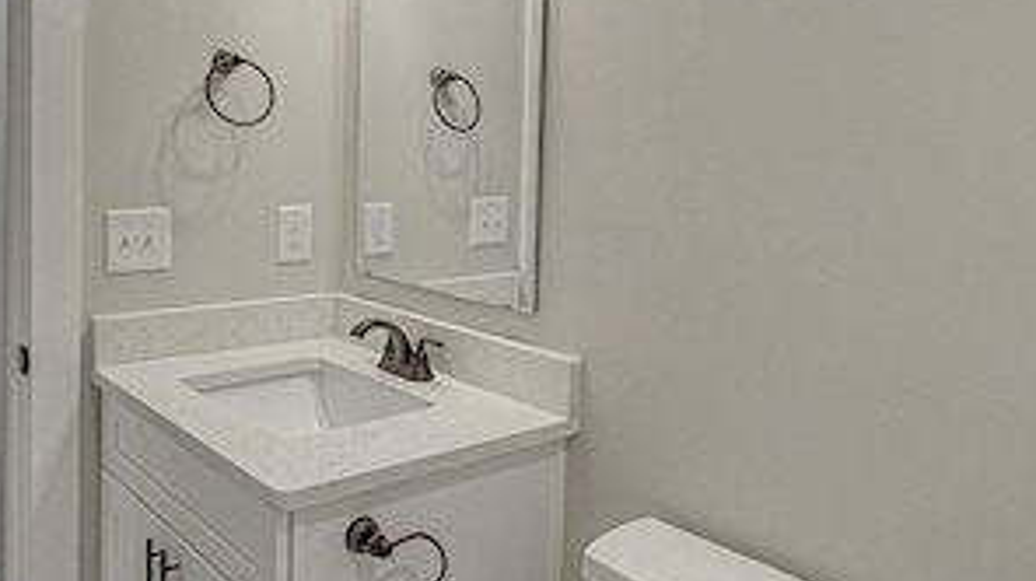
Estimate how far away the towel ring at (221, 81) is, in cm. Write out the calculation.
Endpoints: (240, 52), (240, 129)
Real span ≈ 16.6 cm
Span in the image = 129 − 52 = 77 px
Focal length ≈ 930 px
Depth = focal length × real span ÷ span in the image = 930 × 16.6 ÷ 77 = 200.5 cm
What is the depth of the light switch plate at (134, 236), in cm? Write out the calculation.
Endpoints: (104, 239), (173, 239)
Real span ≈ 14.1 cm
Span in the image = 173 − 104 = 69 px
Depth = focal length × real span ÷ span in the image = 930 × 14.1 ÷ 69 = 190.0 cm
